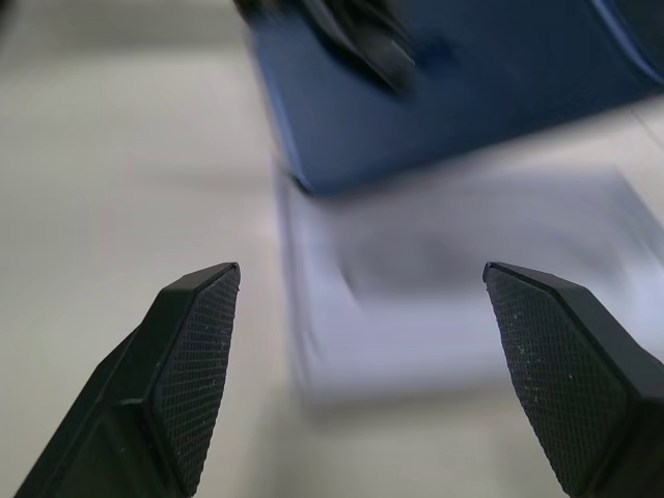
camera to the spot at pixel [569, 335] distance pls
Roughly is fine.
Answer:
The depth is 0.07 m.
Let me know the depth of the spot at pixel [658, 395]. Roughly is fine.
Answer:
Depth: 0.05 m.
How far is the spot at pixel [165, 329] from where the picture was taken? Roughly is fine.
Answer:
About 0.07 m.
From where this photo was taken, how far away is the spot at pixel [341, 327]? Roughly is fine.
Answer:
The camera is 0.16 m from the spot at pixel [341, 327].
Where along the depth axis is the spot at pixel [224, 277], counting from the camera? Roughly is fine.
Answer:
The depth is 0.09 m.
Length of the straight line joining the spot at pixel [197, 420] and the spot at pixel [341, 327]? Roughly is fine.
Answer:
Roughly 0.09 m in a straight line.
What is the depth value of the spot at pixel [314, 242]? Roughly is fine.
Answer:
Depth: 0.18 m.
